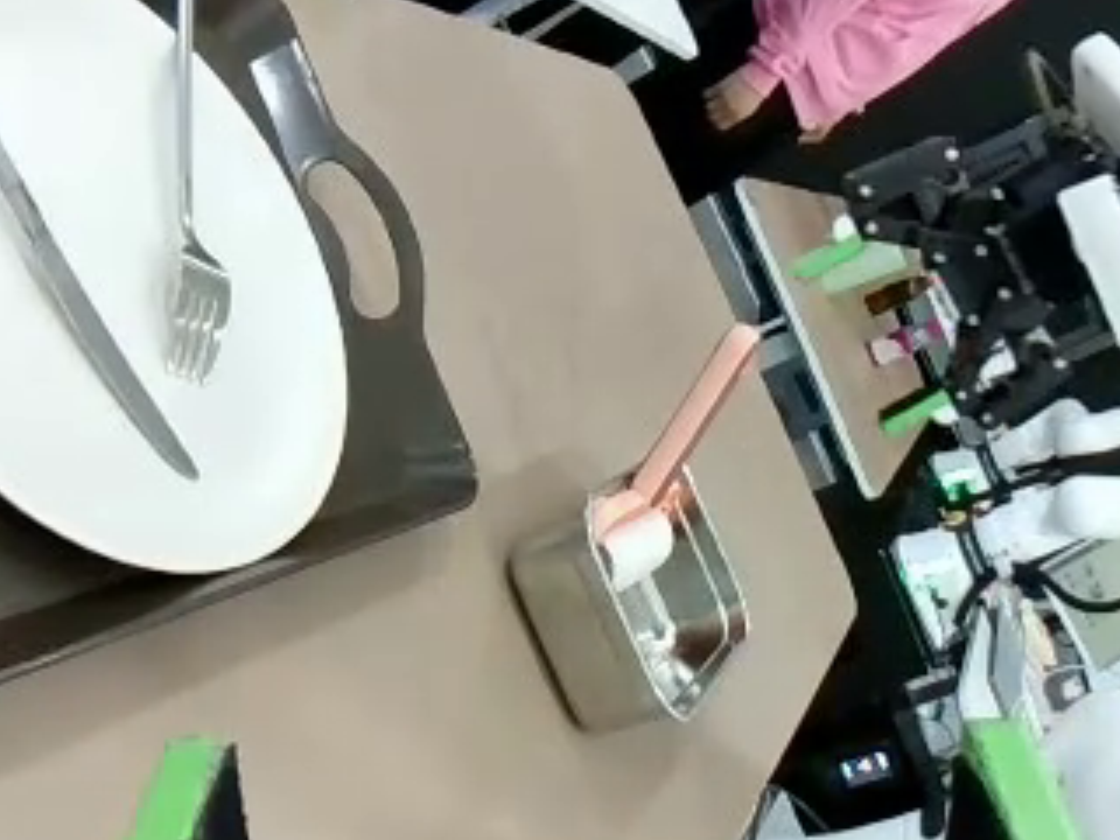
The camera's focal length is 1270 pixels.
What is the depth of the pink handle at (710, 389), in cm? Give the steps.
Real span: about 10.9 cm
Edge pixels: (642, 494), (752, 328)
Apparent span = sqrt((752 - 642)^2 + (494 - 328)^2) = 199 px
Distance = focal length * real span / apparent span = 1270 * 10.9 / 199 = 69.6 cm
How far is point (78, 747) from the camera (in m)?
0.364
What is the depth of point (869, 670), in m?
2.536
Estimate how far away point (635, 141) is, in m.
1.196
